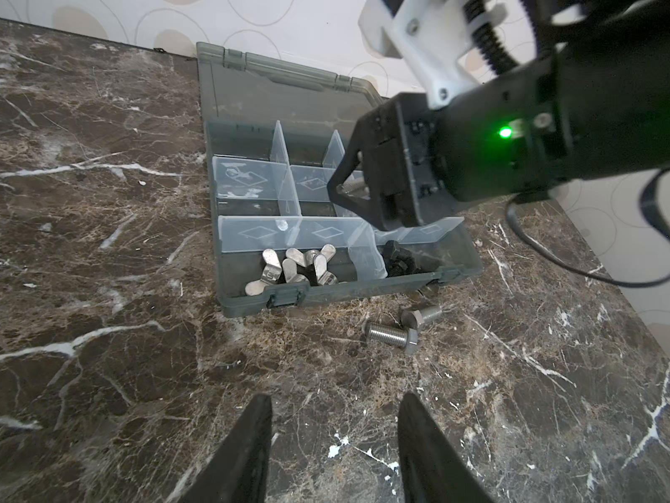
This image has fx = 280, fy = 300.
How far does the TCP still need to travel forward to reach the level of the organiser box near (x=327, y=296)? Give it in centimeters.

15 cm forward.

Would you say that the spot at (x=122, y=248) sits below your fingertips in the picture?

No.

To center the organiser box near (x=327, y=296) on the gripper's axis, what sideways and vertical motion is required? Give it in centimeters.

1 cm left; 7 cm down.

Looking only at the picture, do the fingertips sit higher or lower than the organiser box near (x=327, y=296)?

Lower.

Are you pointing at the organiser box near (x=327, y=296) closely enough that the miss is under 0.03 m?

no

